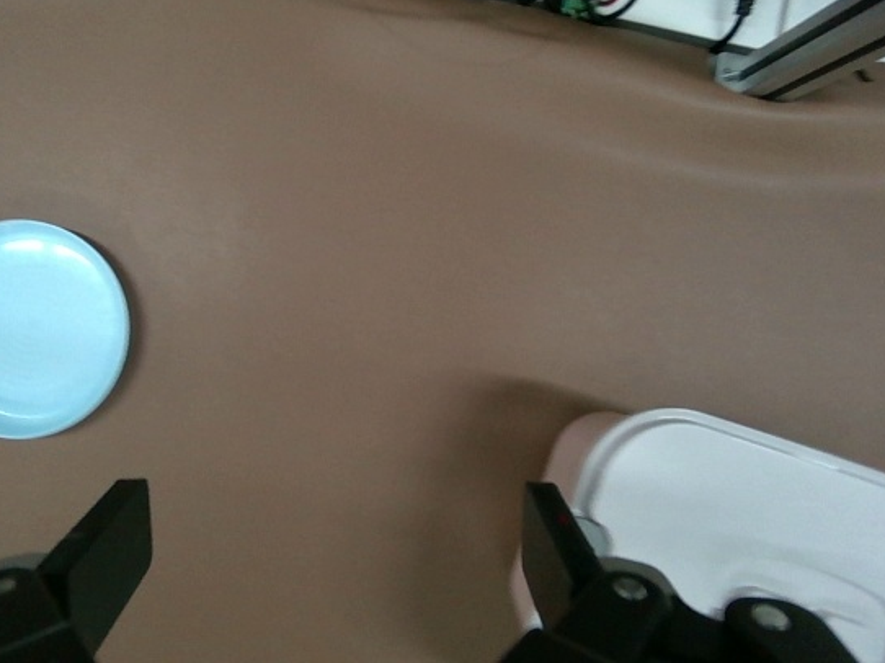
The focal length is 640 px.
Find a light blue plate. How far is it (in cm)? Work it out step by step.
Pixel: (17, 327)
Edges: (17, 221), (17, 438)
Span in the image = 438 - 221 = 217 px
True span ≈ 18.5 cm
Depth = focal length · true span / span in the image = 640 · 18.5 / 217 = 54.6 cm
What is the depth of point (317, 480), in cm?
54.9
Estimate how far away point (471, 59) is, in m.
0.56
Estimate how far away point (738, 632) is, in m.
0.09
